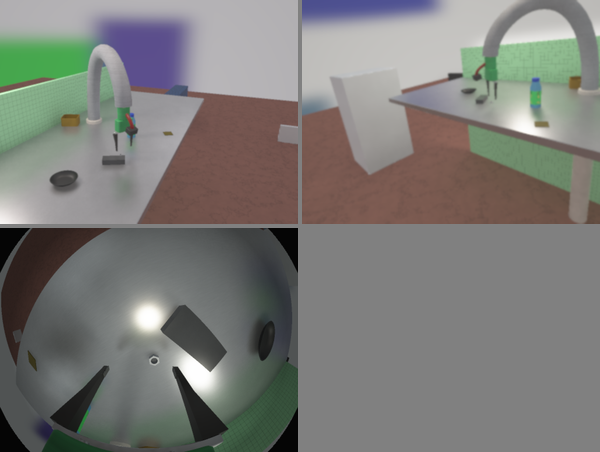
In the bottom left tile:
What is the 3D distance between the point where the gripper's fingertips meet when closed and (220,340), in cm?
12.7

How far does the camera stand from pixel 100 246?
0.293 ft

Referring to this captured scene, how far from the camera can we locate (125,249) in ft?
0.308

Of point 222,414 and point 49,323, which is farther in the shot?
point 222,414

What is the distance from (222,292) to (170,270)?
8.3 cm

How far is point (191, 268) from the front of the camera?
10.2 centimetres

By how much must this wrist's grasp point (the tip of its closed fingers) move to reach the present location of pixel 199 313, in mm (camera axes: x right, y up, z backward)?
(76, 66, -13)

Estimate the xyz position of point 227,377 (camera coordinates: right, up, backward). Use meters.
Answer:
(0.158, -0.076, -0.153)

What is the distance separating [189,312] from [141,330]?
61mm

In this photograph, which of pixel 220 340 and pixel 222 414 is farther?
pixel 222 414

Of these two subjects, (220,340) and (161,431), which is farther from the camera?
(161,431)

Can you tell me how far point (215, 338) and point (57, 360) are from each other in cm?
26.6

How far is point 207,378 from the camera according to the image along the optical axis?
5.89 inches

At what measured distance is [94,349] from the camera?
0.132 metres

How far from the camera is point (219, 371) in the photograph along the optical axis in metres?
0.147

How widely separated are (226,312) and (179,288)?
8.3cm

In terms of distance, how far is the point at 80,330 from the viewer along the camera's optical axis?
0.124 meters

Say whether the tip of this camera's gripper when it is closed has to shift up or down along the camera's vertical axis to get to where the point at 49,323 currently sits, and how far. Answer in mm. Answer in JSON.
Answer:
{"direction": "up", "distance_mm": 61}

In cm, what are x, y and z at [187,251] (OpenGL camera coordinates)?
(5.2, 12.1, -9.5)

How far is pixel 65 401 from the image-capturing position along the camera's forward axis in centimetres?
17.5

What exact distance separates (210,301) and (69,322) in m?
0.208

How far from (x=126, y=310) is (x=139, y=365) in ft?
0.249

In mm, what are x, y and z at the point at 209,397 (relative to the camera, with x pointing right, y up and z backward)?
(129, -122, -166)

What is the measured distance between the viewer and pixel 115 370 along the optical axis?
14.1 cm

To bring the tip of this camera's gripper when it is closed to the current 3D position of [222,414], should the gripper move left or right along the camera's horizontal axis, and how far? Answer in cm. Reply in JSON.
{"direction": "right", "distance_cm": 24.3}
